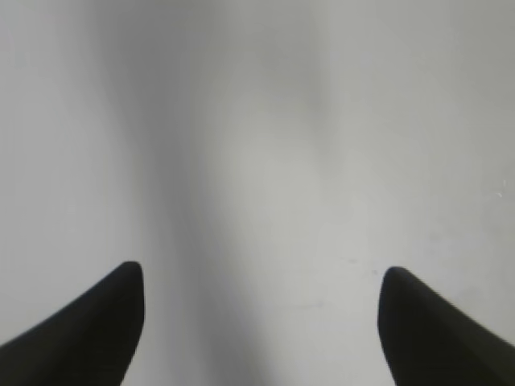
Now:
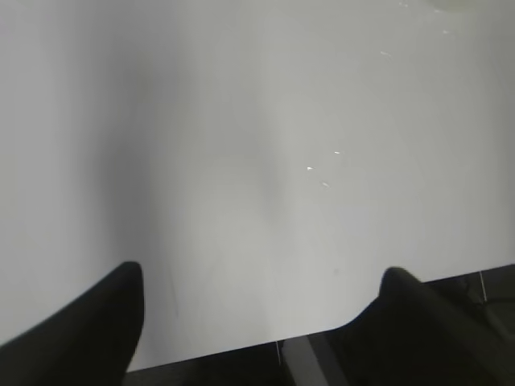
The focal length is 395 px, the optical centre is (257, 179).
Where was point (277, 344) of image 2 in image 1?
out of view
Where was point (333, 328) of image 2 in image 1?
out of view
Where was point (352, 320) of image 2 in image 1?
out of view
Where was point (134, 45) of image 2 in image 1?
[190, 190]
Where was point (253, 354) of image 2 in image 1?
out of view
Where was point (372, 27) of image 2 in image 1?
[488, 169]
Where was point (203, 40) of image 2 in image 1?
[270, 184]
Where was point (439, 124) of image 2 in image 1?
out of view
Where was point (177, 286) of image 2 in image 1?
out of view
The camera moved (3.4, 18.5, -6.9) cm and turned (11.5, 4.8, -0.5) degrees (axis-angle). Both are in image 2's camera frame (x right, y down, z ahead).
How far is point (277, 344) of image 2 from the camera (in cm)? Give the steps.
In image 1: out of view, so can't triangulate
Depth by eye: about 35.0 cm
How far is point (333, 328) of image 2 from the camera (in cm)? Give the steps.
In image 1: out of view, so can't triangulate
Depth by eye: about 34.5 cm
